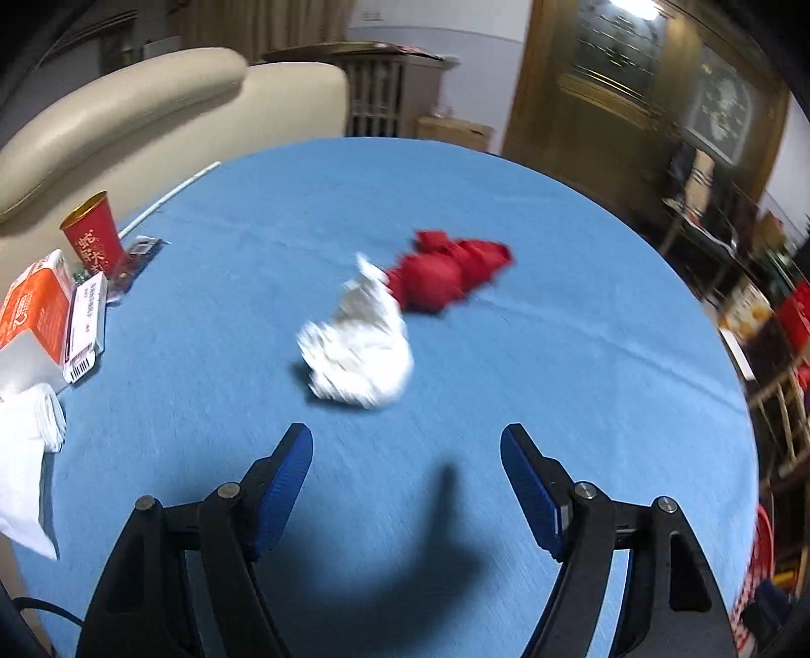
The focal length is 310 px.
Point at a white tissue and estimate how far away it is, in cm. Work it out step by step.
Pixel: (358, 357)
Endpoints: (300, 348), (403, 320)
Size in pixels = sqrt((403 - 300)^2 + (348 - 320)^2) = 107 px
Actual size ≈ 5.6 cm
Depth = focal length * actual size / size in pixels = 310 * 5.6 / 107 = 16.2 cm
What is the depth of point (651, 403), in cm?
18.2
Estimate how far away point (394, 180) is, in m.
0.36
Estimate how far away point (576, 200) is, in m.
0.41
